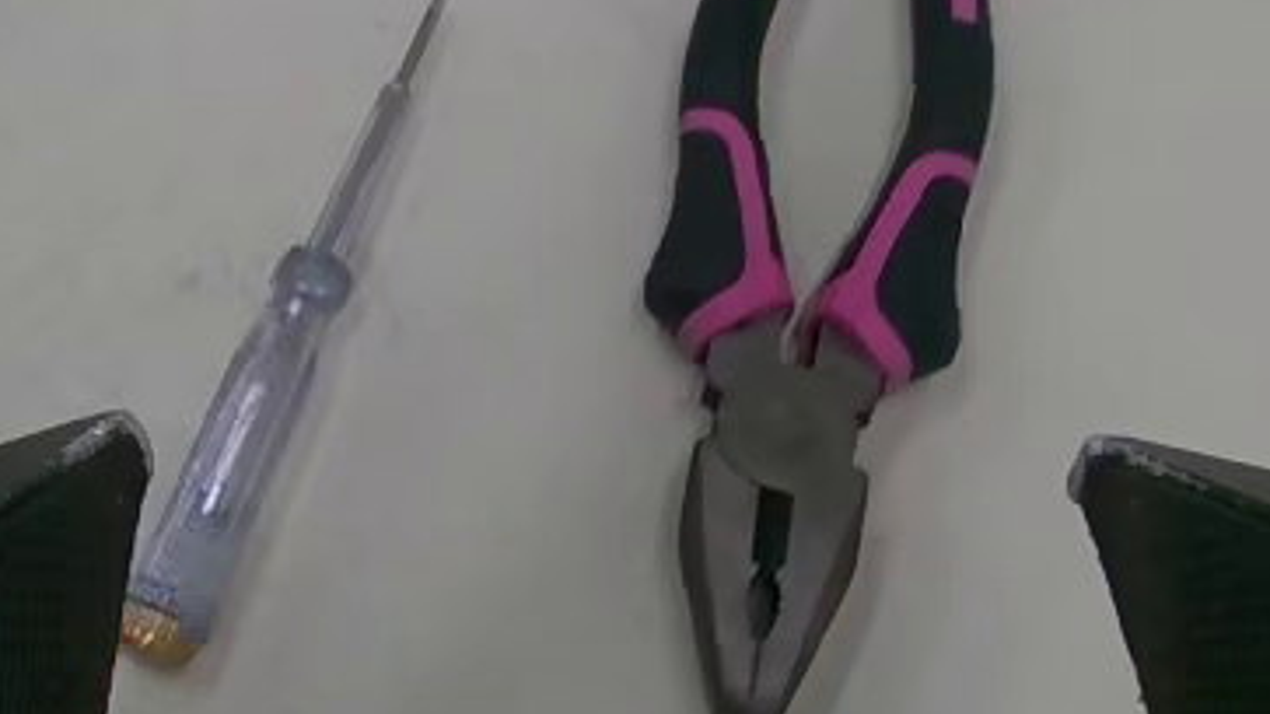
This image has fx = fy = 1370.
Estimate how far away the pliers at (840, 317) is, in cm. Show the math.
True size ≈ 4.9 cm
Opposite edges: (644, 285), (959, 337)
Apparent size = √((959 − 644)² + (337 − 285)²) = 319 px
Depth = focal length × true size ÷ apparent size = 1370 × 4.9 ÷ 319 = 21.0 cm
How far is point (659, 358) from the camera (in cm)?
22.2
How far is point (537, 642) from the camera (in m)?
0.202
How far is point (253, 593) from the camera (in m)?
0.206
